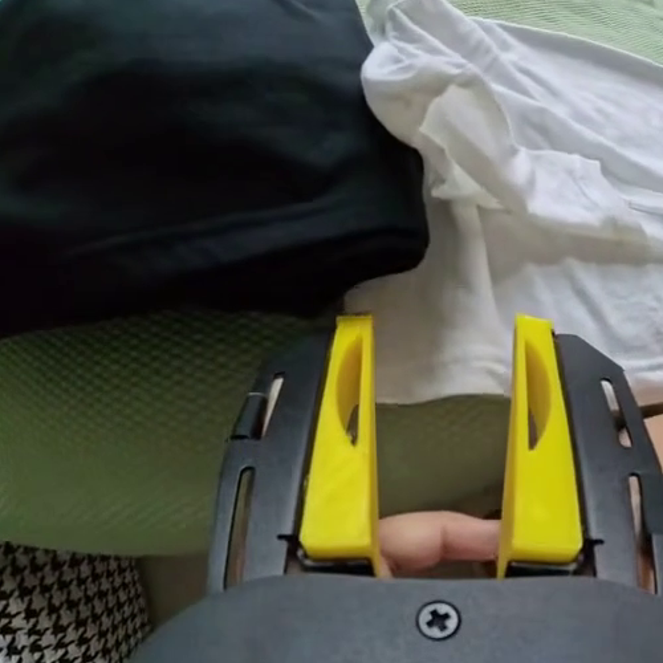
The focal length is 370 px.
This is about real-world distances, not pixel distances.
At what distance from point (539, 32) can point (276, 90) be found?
319 millimetres

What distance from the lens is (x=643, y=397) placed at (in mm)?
171

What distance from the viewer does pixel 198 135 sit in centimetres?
14.1

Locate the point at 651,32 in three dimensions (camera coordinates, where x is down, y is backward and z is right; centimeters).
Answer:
(-48.5, -31.1, 44.3)

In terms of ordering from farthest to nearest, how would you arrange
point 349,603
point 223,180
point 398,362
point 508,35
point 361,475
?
point 508,35 > point 398,362 > point 223,180 > point 361,475 > point 349,603

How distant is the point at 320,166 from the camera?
0.476ft

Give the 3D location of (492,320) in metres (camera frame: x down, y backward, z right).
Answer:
(-0.006, -0.172, 0.079)

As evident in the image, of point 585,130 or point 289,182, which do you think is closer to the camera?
point 289,182

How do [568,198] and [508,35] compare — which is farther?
[508,35]

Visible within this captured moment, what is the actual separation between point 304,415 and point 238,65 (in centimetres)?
15.4

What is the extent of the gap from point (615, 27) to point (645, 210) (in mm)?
393

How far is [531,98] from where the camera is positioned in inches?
8.84

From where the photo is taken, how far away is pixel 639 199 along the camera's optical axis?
0.195m

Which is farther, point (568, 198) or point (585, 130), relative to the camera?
point (585, 130)

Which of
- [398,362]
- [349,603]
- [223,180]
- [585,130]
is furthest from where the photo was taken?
[585,130]

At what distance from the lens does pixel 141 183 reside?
5.52 inches

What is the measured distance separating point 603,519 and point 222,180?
6.47 inches

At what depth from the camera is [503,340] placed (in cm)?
17.0

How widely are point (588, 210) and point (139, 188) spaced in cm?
23.9

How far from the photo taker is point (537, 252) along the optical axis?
0.183 metres

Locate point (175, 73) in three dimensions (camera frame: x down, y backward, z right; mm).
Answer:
(-109, -138, -76)

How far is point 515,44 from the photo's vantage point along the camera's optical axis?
0.256 m

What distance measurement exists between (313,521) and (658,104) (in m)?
0.459
